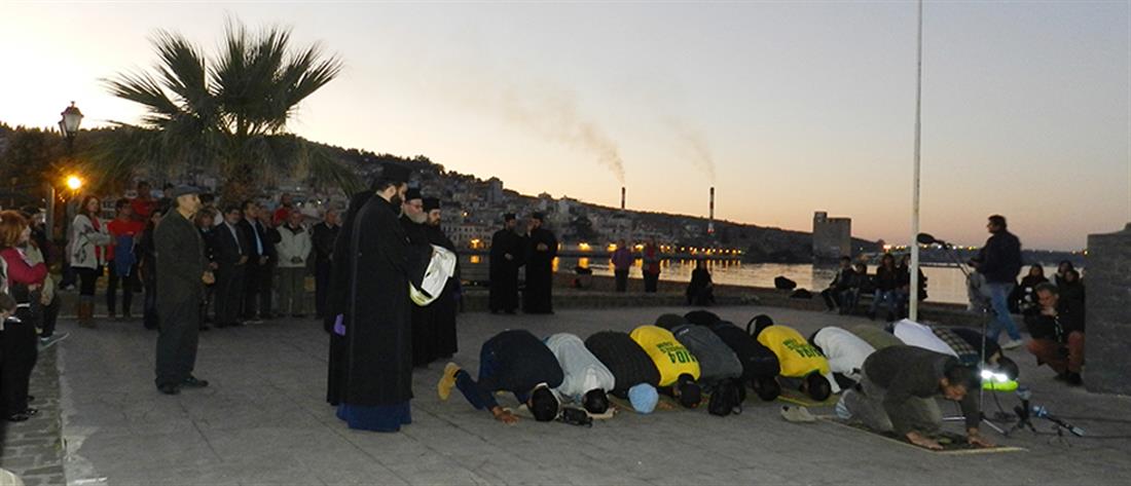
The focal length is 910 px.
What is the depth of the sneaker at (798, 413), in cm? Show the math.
Opposite edges: (780, 414), (815, 415)
True size parallel to the image plane ≈ 26.2 cm
Apparent size = √((815 − 780)² + (415 − 414)²) = 35 px
Depth = focal length × true size / apparent size = 910 × 26.2 / 35 = 681.2 cm
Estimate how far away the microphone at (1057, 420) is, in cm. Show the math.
Opposite edges: (1031, 408), (1085, 433)
True size parallel to the image plane ≈ 43.1 cm
Apparent size = √((1085 − 1031)² + (433 − 408)²) = 60 px
Depth = focal length × true size / apparent size = 910 × 43.1 / 60 = 653.7 cm
